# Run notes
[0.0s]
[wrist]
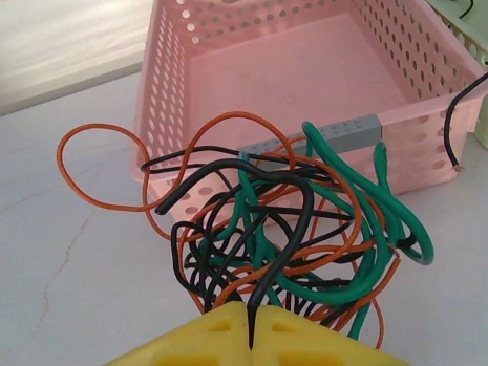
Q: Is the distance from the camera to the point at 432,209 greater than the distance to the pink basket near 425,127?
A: Yep
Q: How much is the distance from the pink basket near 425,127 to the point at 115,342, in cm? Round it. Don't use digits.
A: Twenty-three centimetres
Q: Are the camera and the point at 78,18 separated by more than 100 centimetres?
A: Nope
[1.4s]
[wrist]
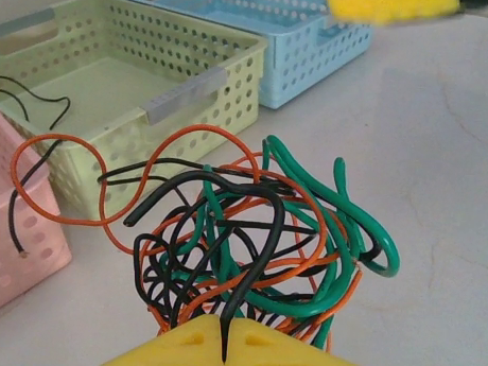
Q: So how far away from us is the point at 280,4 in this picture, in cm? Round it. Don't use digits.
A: Fifty-eight centimetres
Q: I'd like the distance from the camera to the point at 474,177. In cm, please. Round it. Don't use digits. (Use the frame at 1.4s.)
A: Thirty-four centimetres
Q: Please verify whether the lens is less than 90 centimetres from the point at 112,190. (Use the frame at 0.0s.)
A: Yep
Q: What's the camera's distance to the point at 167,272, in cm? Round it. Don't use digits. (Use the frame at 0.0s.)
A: Twenty-nine centimetres
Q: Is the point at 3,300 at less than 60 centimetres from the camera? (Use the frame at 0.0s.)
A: Yep
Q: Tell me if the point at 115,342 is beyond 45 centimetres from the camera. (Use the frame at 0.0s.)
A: Nope
